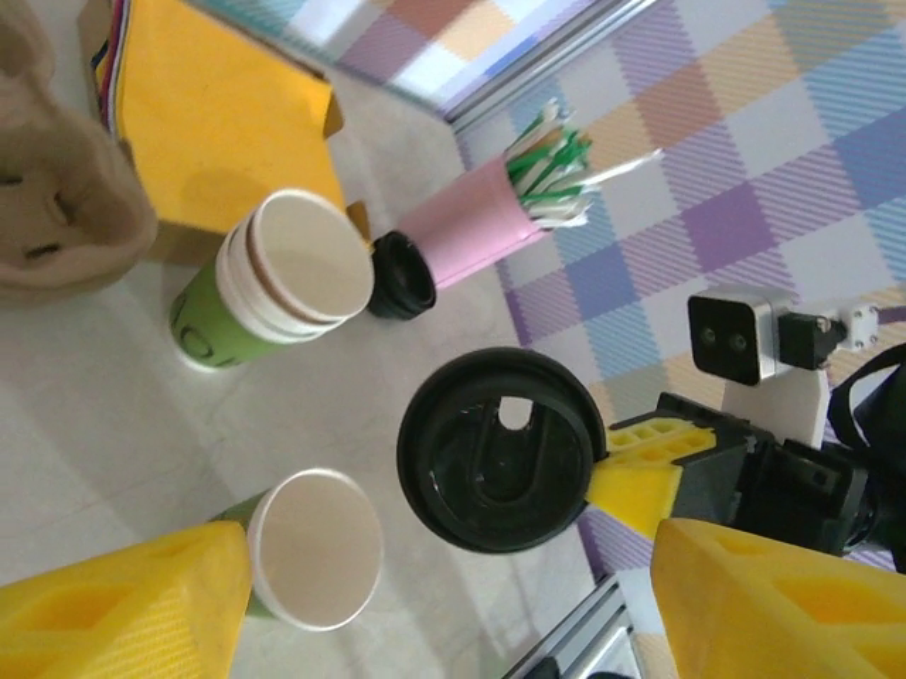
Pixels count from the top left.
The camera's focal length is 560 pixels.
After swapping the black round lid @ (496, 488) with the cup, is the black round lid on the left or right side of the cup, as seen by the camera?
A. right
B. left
B. left
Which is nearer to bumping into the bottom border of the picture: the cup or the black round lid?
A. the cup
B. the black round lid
B. the black round lid
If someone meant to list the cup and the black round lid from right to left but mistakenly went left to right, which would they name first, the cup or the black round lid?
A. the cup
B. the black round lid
A. the cup
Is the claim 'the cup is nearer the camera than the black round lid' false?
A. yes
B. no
A. yes
